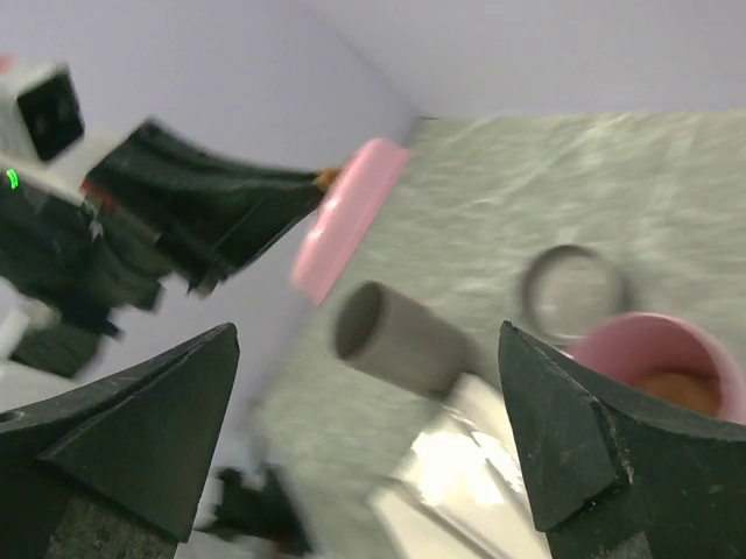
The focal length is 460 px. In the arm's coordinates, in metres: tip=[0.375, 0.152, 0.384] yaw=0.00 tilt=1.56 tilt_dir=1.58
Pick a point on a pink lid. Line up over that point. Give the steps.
Pink lid: pixel (351, 206)
Spot straight below the gripper: (714, 516)
Offset right in the image ≈ -0.032 m
Offset up in the image ≈ 0.097 m
Image right, in the arm's axes = (cos(yaw), sin(yaw)) = (cos(0.00), sin(0.00)) = (1.000, 0.000)
Image up, in the arm's axes = (-sin(yaw), cos(yaw)) = (0.000, 1.000)
Move = offset right × image right + offset up × image up = -0.032 × (1.000, 0.000) + 0.097 × (0.000, 1.000) = (-0.032, 0.097) m
Goal = tip + move = (0.375, 0.152) + (-0.032, 0.097) = (0.343, 0.249) m
Length of the move = √((-0.032)² + 0.097²) = 0.102 m
Lined up before the move (within 0.02 m)? 0.102 ≥ 0.02, so no
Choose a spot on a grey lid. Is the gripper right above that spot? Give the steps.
Grey lid: pixel (574, 290)
Spot straight below the gripper: (714, 516)
Offset right in the image ≈ -0.048 m
Offset up in the image ≈ 0.241 m
Image right, in the arm's axes = (cos(yaw), sin(yaw)) = (cos(0.00), sin(0.00)) = (1.000, 0.000)
Image up, in the arm's axes = (-sin(yaw), cos(yaw)) = (0.000, 1.000)
Move = offset right × image right + offset up × image up = -0.048 × (1.000, 0.000) + 0.241 × (0.000, 1.000) = (-0.048, 0.241) m
Goal = tip + move = (0.375, 0.152) + (-0.048, 0.241) = (0.327, 0.393) m
Length of the move = √((-0.048)² + 0.241²) = 0.246 m
Lined up (within 0.02 m)? 0.246 ≥ 0.02, so no
